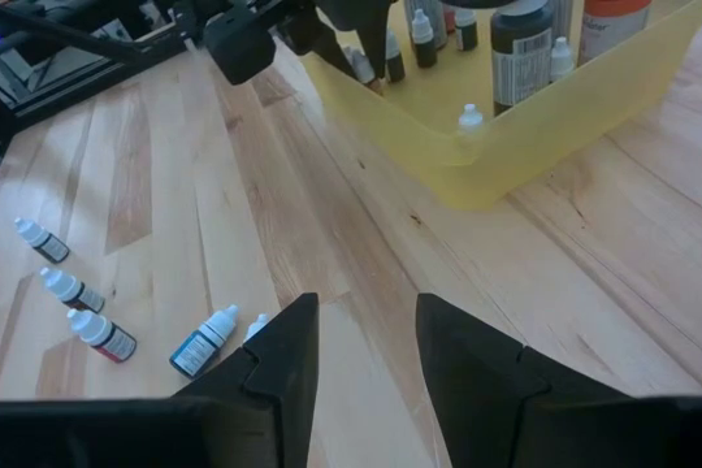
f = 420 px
**Question:** aim check on the tray at 481,155, tolerance 5.1cm
Reply YES or NO.
**Answer:** NO

**Question:** Distance the end effector must still advance to come level with the tray at 481,155? Round it. Answer in a sentence.
**Answer:** To be level with the tray at 481,155, the gripper must still advance 13cm.

